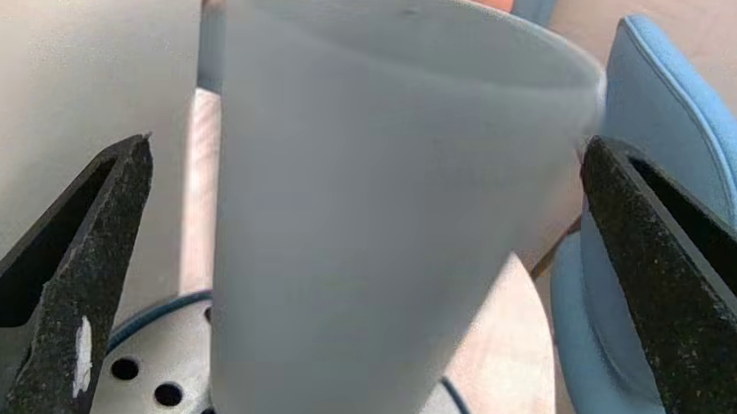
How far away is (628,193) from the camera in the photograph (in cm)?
11.4

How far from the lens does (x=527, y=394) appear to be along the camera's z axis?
0.872 ft

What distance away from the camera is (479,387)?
10.37 inches

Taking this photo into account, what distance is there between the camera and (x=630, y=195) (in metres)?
0.114

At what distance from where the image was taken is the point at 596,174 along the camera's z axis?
0.129m

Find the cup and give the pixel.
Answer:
(365, 225)

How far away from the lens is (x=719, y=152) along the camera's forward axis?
21.05 inches
